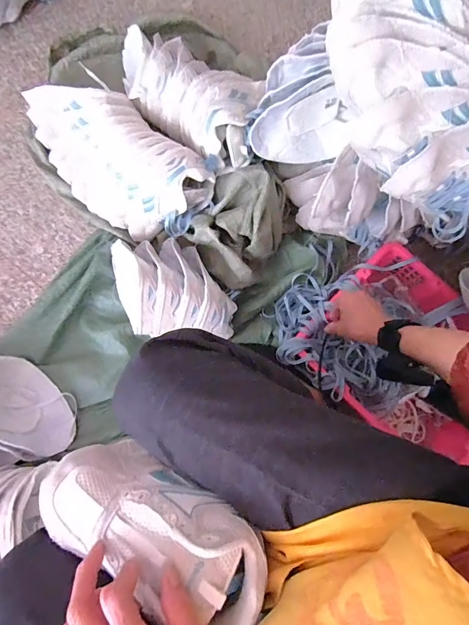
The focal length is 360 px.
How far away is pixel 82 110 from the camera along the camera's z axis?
74.4 cm

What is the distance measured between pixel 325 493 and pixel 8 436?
0.640m

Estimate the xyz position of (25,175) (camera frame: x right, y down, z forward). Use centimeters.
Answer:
(-50.2, -32.9, 87.0)

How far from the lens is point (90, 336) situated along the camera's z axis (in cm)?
76.7

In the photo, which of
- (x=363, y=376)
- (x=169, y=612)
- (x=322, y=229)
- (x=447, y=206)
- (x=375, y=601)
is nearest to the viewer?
(x=375, y=601)

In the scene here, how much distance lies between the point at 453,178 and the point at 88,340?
2.306 feet

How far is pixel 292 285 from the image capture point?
0.755 m

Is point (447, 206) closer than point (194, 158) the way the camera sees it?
Yes

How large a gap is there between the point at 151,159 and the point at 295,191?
0.974ft

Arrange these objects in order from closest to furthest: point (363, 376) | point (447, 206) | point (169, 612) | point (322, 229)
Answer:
1. point (169, 612)
2. point (447, 206)
3. point (363, 376)
4. point (322, 229)

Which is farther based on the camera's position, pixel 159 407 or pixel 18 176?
pixel 18 176

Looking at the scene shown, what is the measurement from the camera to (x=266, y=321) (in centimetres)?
76.2

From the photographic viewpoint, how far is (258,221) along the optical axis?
67.3cm

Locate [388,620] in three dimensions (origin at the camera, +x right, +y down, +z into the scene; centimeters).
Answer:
(8.8, 17.6, 20.7)

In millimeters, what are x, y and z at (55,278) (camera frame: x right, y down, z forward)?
(-404, -77, 821)

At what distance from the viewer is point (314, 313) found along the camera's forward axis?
676mm

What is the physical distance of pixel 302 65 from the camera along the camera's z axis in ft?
2.141

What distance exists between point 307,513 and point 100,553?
0.184m

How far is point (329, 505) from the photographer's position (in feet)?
1.033

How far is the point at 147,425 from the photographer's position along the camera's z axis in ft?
1.095

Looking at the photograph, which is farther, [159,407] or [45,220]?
[45,220]

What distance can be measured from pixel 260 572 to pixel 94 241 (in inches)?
27.81

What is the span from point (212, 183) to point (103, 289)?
0.322 metres
